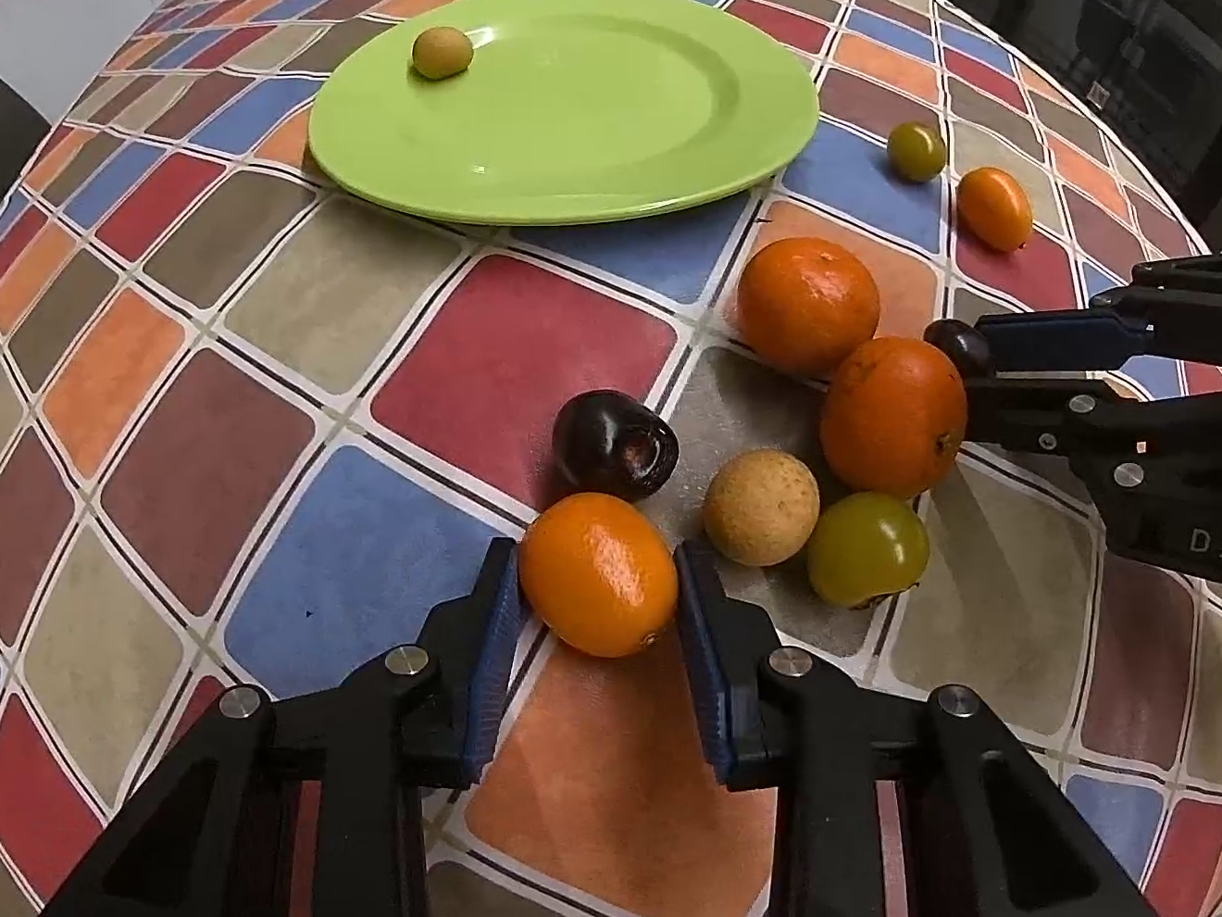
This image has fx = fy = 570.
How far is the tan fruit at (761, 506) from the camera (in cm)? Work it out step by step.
Actual span ≈ 2.6 cm
Endpoints: (742, 563), (780, 451)
Span in the image = √((780 - 742)² + (563 - 451)²) = 118 px
Depth = focal length × actual span / span in the image = 570 × 2.6 / 118 = 12.6 cm
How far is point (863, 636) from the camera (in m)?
0.12
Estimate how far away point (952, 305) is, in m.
0.17
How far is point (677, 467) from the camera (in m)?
0.14
